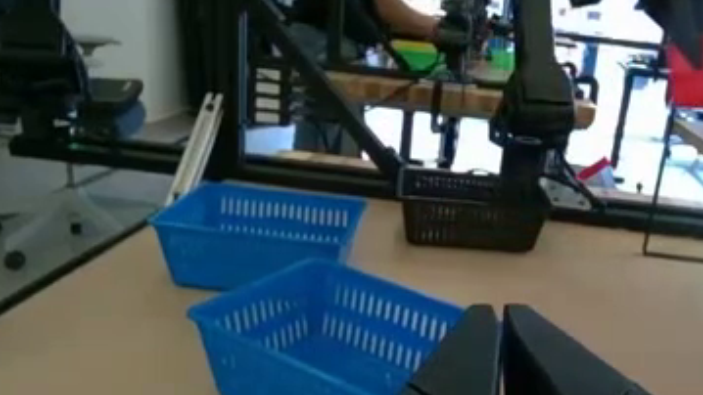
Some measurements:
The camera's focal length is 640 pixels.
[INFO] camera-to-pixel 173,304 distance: 50.3 cm
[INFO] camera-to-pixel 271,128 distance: 89.0 cm
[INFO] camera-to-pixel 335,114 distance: 76.3 cm
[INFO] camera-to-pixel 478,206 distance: 61.6 cm
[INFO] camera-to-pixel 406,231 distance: 63.7 cm
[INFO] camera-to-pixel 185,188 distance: 76.4 cm
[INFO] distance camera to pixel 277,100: 88.3 cm
